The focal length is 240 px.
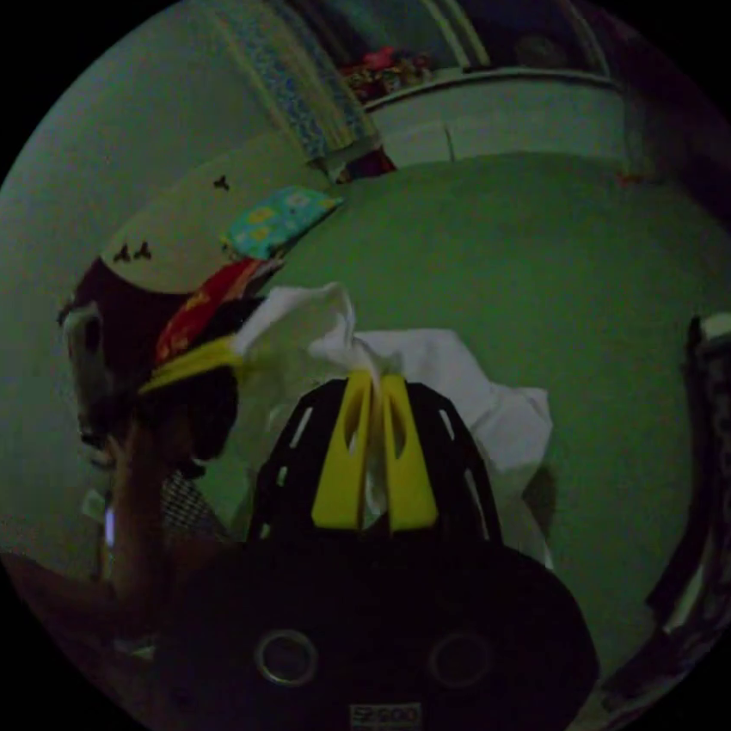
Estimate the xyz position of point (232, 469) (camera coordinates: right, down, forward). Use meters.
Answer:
(-0.314, 0.233, 0.487)

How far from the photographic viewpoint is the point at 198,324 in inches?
34.19

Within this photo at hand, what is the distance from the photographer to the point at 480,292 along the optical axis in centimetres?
41.4

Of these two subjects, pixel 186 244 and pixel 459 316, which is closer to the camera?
pixel 459 316

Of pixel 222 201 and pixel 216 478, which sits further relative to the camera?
pixel 222 201

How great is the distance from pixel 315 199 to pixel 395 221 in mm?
748

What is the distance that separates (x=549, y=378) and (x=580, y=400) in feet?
0.175

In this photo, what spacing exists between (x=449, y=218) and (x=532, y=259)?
1.131 ft

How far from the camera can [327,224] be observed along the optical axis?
1115 mm

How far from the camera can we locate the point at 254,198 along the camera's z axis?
1318 mm

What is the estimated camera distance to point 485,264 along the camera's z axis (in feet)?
1.489

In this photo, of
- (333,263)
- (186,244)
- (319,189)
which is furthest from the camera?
(319,189)

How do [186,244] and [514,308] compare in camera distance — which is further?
[186,244]

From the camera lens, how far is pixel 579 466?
197 millimetres

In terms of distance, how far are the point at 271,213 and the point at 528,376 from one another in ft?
4.679

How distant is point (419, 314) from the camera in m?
0.452

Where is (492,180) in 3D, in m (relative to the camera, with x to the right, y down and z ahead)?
(0.491, -0.761, 0.737)

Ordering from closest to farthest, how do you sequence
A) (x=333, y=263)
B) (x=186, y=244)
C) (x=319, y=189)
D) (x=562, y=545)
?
(x=562, y=545) → (x=333, y=263) → (x=186, y=244) → (x=319, y=189)

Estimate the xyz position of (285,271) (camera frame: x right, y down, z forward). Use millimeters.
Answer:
(-337, -398, 961)

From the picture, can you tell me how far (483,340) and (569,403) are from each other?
0.534ft

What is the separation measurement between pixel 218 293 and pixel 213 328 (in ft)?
1.229

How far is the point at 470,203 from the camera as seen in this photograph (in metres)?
0.659

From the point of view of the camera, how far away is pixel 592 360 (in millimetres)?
249
